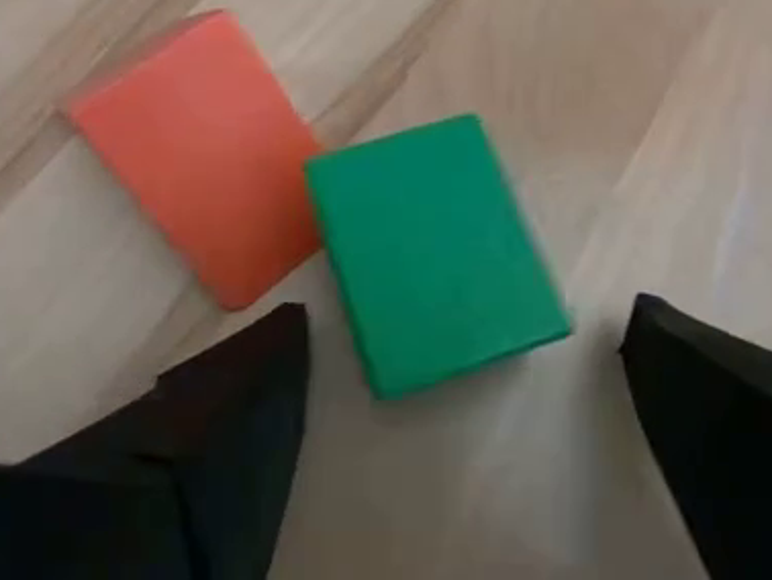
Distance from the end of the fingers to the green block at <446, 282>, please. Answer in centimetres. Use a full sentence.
Distance from the claw tips to the green block at <446, 282> is estimated at 1.8 centimetres.

